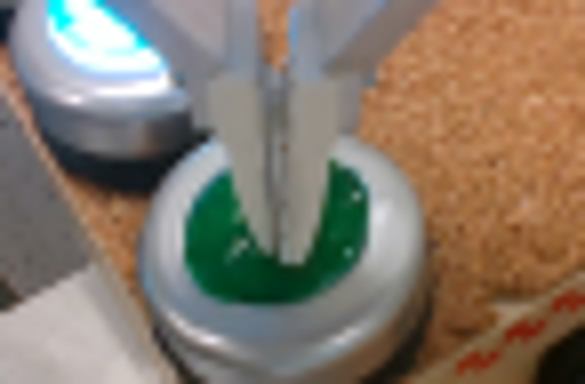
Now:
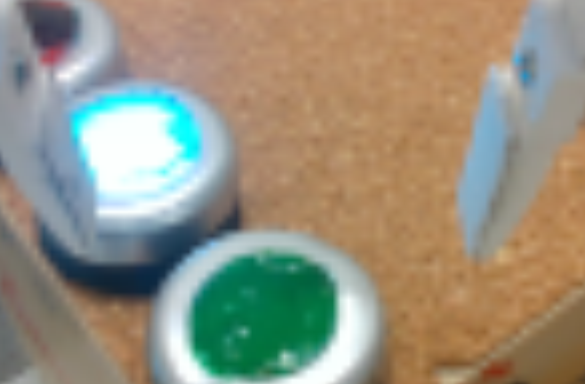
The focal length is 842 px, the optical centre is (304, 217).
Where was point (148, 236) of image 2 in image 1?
[151, 125]
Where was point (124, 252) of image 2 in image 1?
[125, 143]
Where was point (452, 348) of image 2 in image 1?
[517, 272]
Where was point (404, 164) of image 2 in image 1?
[473, 47]
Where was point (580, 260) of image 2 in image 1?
out of view
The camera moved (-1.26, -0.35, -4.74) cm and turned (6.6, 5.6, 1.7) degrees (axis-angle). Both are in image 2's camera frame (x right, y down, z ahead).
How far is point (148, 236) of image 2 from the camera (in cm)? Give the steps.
Match in image 1: (151, 125)
Lens distortion: small
Corrected for the turn = (151, 125) rotated by (-6.6, -5.6, -1.7) degrees = (64, 227)
Parallax in x = 64 - 148 = -84 px
Pixels from centre = 64 - 304 = -240 px
Depth = (focal length · move right - pixels from centre · move ahead) / parallax = (842 · (-1.26) - (-240) · (-4.74)) / (-84) = (-1060.92 - 1137.6) / (-84) = -2198.52 / (-84) = 26.2 cm
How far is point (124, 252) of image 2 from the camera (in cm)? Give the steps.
Match in image 1: (125, 143)
Lens distortion: small
Corrected for the turn = (125, 143) rotated by (-6.6, -5.6, -1.7) degrees = (37, 246)
Parallax in x = 37 - 124 = -87 px
Pixels from centre = 37 - 304 = -267 px
Depth = (focal length · move right - pixels from centre · move ahead) / parallax = (842 · (-1.26) - (-267) · (-4.74)) / (-87) = (-1060.92 - 1265.58) / (-87) = -2326.5 / (-87) = 26.7 cm
